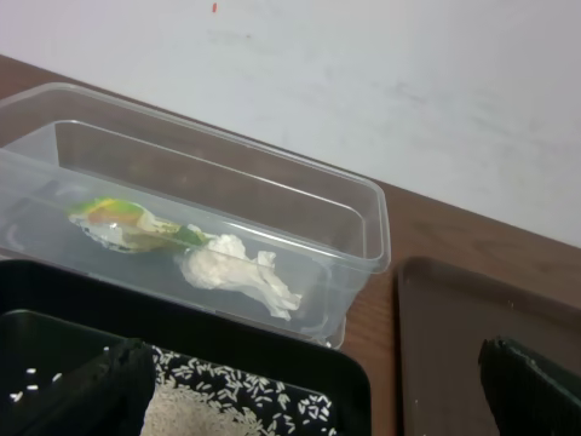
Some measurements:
- the point at [247, 34] depth (from camera) (centimetres): 55
- depth of the point at [93, 128] (centimetres): 38
- the point at [127, 91] depth from viewpoint (centimetres): 61
- distance camera to the point at [171, 63] (centimetres): 58
- distance from the point at [247, 34] to the point at [93, 128] (centimetres): 27
